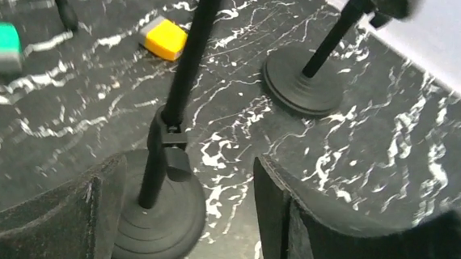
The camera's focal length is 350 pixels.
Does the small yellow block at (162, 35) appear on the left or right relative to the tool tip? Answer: Left.
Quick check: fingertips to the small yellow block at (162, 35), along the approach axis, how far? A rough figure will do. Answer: 0.27 m.
